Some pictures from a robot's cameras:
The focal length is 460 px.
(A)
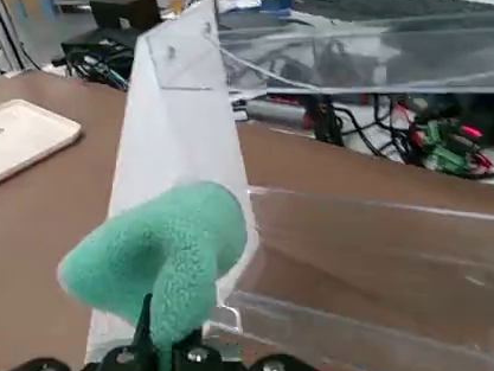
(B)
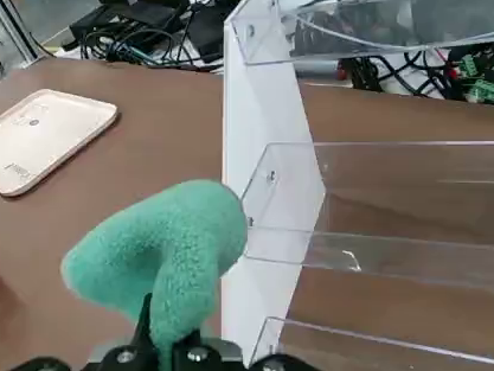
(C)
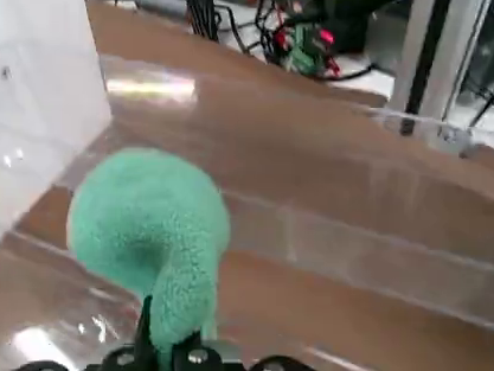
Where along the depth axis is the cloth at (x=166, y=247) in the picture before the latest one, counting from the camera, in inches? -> About 5.5 inches.
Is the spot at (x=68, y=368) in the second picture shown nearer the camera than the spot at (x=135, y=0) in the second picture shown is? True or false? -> True.
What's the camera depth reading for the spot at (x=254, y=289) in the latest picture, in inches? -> About 11.7 inches.
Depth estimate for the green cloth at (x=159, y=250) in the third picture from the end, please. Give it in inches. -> About 5.6 inches.
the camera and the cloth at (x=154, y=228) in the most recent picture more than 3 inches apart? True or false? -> True.
